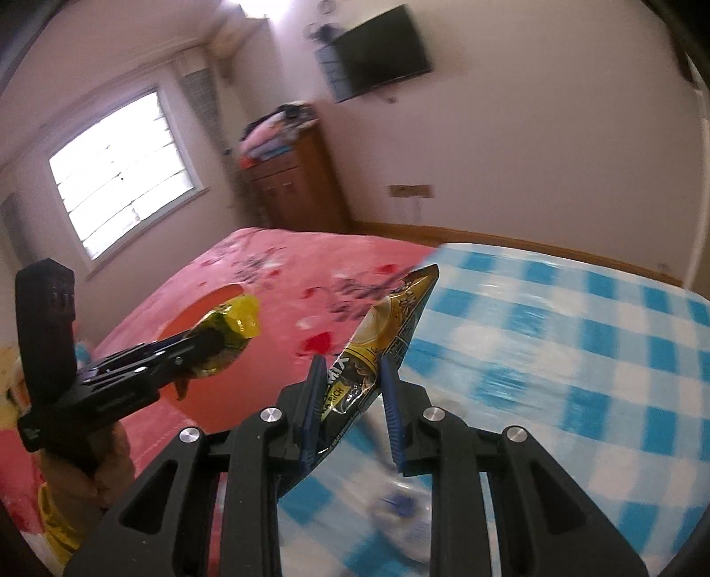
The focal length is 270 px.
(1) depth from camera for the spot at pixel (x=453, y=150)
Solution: Approx. 129.0 centimetres
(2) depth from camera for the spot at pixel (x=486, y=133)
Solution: Approx. 109.2 centimetres
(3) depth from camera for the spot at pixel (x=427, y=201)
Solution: Approx. 165.7 centimetres
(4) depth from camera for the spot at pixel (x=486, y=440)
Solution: Approx. 6.7 centimetres
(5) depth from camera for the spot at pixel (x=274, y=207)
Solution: Approx. 243.2 centimetres
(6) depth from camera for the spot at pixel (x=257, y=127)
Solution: Approx. 169.3 centimetres
